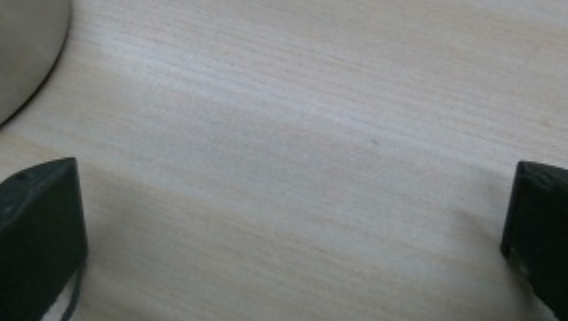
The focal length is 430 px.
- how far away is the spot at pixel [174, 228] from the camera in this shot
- 0.095m
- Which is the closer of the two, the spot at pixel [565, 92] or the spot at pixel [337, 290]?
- the spot at pixel [337, 290]
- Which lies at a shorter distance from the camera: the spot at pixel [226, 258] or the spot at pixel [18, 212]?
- the spot at pixel [18, 212]
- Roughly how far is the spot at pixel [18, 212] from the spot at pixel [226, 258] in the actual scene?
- 0.044m
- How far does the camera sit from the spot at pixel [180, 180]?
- 0.100m
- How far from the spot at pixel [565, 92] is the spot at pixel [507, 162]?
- 0.028m
